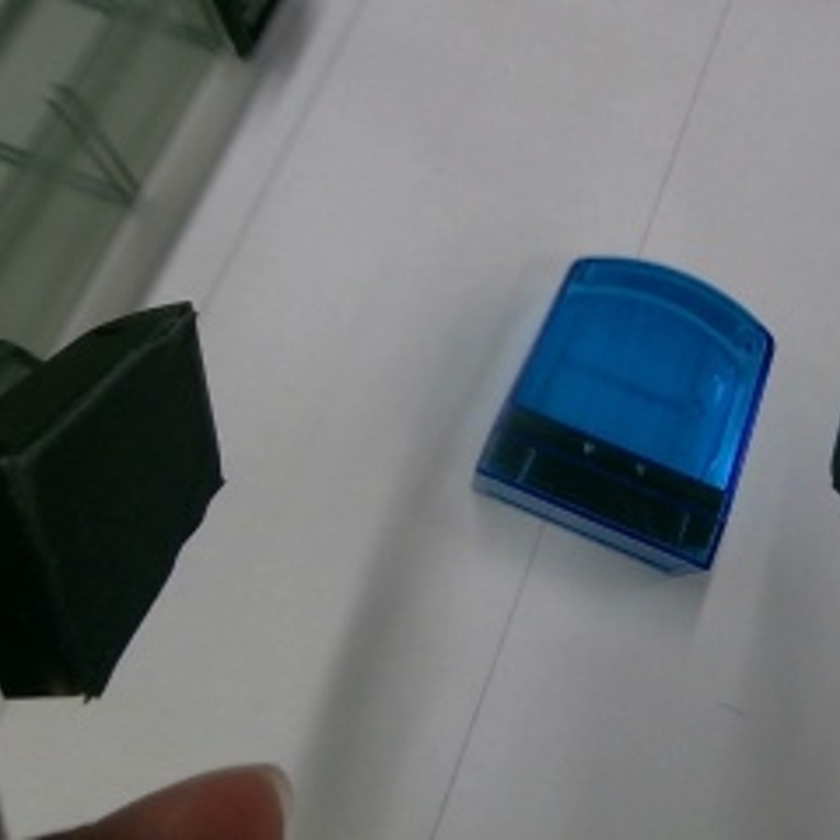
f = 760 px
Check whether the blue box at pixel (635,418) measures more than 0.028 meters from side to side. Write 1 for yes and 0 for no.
1
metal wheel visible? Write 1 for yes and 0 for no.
0
